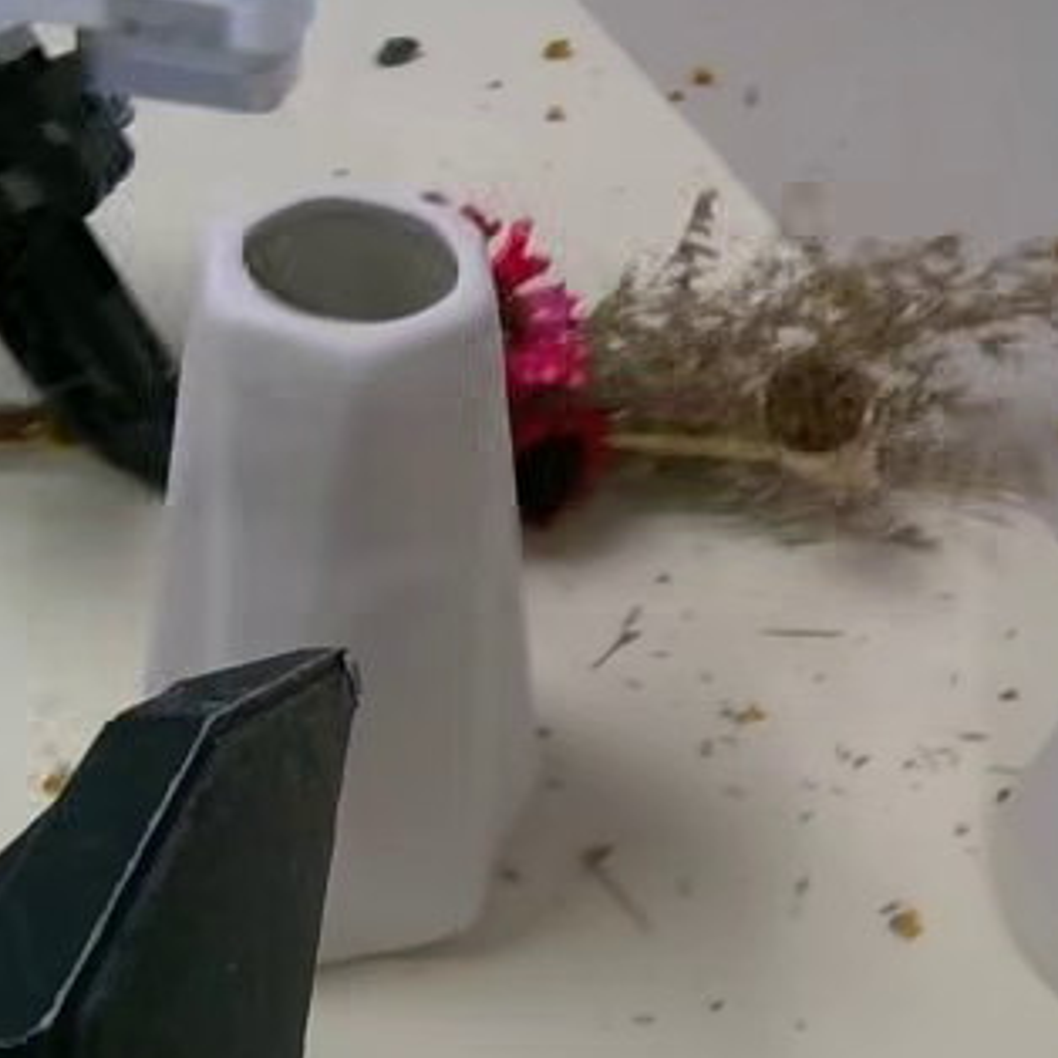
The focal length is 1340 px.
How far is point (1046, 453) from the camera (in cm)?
42.5
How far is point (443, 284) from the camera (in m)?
0.197
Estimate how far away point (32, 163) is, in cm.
28.3
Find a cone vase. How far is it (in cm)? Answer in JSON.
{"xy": [338, 564], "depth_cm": 19.5}
